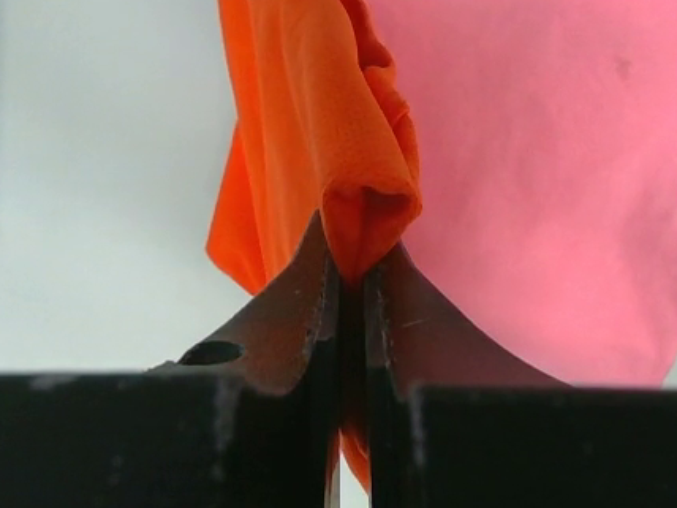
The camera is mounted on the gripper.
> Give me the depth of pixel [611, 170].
27.9 centimeters
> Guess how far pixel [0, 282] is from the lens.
47.7 centimeters
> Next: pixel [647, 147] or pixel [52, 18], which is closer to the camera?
pixel [647, 147]
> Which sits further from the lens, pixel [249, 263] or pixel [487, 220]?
pixel [249, 263]
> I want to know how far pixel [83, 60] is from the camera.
39.8 centimeters
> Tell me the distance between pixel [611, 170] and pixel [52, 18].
35.0 centimeters
